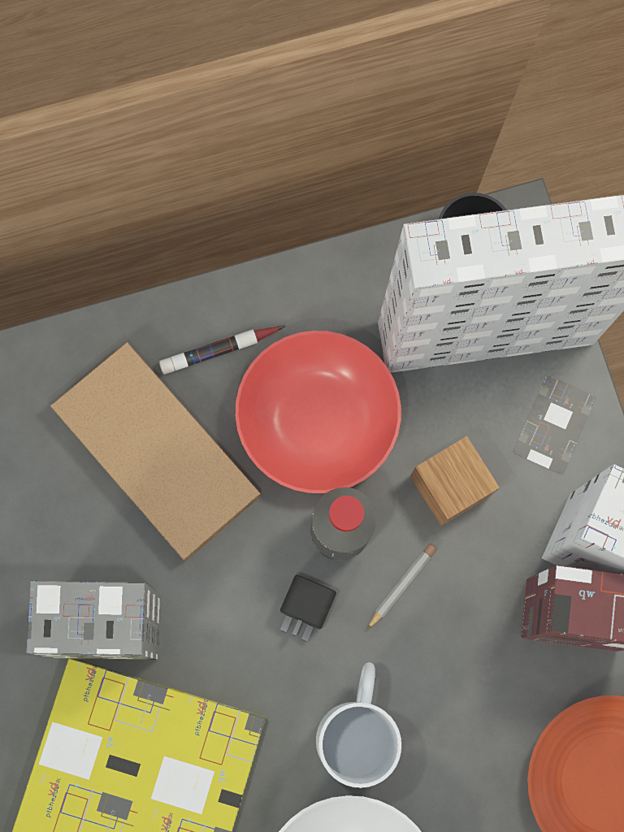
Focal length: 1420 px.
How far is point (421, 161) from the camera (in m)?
1.62
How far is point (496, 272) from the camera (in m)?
1.11
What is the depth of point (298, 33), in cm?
213.1
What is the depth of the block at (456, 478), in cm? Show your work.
Actual span: about 6.9 cm
Edges: (424, 499), (483, 462)
Span in pixels = sqrt((483 - 424)^2 + (499 - 462)^2) = 70 px
Distance from the camera = focal length * actual span / span in pixels = 1420 * 6.9 / 70 = 140.0 cm
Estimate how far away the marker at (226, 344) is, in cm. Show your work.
Actual span: about 12.9 cm
Edges: (161, 367), (285, 325)
Span in pixels = sqrt((285 - 161)^2 + (367 - 325)^2) = 131 px
Distance from the camera = focal length * actual span / span in pixels = 1420 * 12.9 / 131 = 139.8 cm
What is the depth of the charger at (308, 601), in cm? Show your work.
Actual span: about 5.2 cm
Edges: (294, 634), (316, 583)
Span in pixels = sqrt((316 - 294)^2 + (634 - 583)^2) = 56 px
Distance from the camera = focal length * actual span / span in pixels = 1420 * 5.2 / 56 = 131.9 cm
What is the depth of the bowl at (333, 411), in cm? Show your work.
Actual span: about 15.7 cm
Edges: (236, 411), (400, 411)
Span in pixels = 400 - 236 = 164 px
Distance from the camera = focal length * actual span / span in pixels = 1420 * 15.7 / 164 = 135.9 cm
